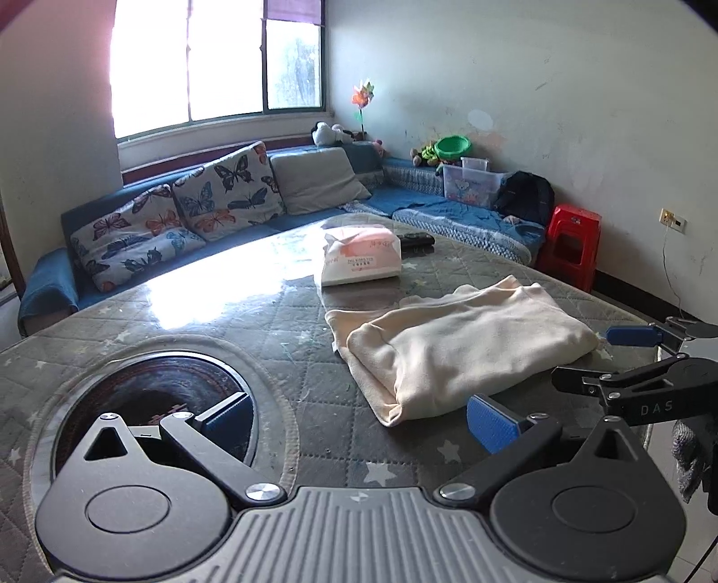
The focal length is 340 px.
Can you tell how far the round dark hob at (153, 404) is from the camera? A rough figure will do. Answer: About 27 cm.
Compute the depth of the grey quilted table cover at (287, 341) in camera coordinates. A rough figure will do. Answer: About 36 cm.
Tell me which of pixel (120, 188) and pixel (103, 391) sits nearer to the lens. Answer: Pixel (103, 391).
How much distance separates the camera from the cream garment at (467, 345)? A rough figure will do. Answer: About 32 cm.
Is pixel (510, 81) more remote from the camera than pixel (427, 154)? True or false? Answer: False.
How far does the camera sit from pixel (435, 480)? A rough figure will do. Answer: About 23 cm.
